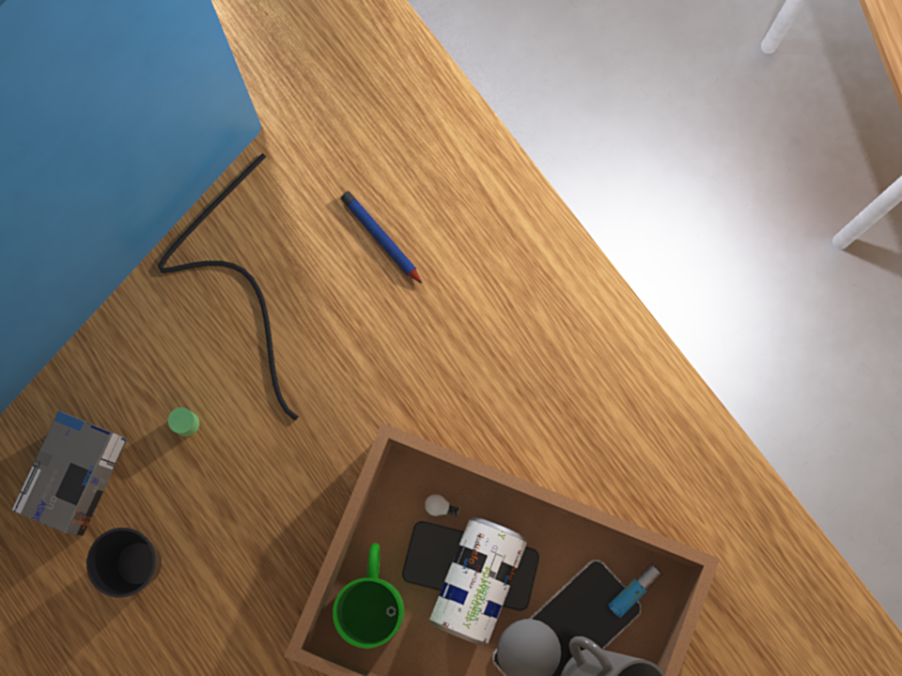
Guess how far the can near (478, 581) is from the lens. (Unit: cm)
Looks like 131 cm.
Tell me how far into the scene the mug near (368, 607) sits, measured from the camera. (Unit: cm)
Roughly 137 cm from the viewpoint.
Estimate the true distance between pixel (87, 295) and the box near (69, 474). (Unit: cm)
I'd say 20 cm.
At what distance from the camera does pixel (707, 38) appear? (Unit: cm)
229 cm.
From where this photo was taken, how far away is the box near (69, 474)? (Unit: cm)
Around 133 cm.
Which of pixel (582, 558) or pixel (756, 6) is the shorter distance from the camera?
I'd say pixel (582, 558).
Give me the depth of pixel (117, 445). (Unit: cm)
138 cm or so.
Measure the can near (478, 581) to the mug near (368, 607), straight line. (Unit: cm)
14 cm
